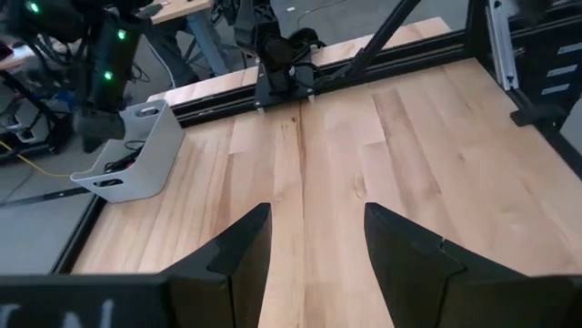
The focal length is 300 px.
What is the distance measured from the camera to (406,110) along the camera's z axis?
496mm

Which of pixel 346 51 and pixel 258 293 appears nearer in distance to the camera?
pixel 258 293

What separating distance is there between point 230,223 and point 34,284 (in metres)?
0.419

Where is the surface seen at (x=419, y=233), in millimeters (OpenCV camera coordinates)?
(34, 18, 79)

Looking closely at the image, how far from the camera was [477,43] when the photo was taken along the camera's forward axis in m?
0.516

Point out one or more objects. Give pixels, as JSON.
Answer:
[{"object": "gray bin", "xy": [136, 149]}, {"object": "dark cable", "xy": [122, 164]}]

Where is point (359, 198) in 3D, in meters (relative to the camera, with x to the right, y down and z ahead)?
(0.092, 0.044, 0.410)

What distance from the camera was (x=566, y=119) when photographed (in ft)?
1.325

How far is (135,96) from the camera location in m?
2.772

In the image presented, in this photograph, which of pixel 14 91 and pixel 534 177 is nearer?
pixel 534 177

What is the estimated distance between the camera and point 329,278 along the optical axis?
350mm

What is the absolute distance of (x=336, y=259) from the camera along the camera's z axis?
0.362 metres

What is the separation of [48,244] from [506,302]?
2369mm

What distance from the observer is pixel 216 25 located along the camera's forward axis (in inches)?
80.21

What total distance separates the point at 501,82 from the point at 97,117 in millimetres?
599

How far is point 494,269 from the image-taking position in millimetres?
61

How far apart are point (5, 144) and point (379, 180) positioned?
3.307 meters

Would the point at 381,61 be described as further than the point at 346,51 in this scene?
No
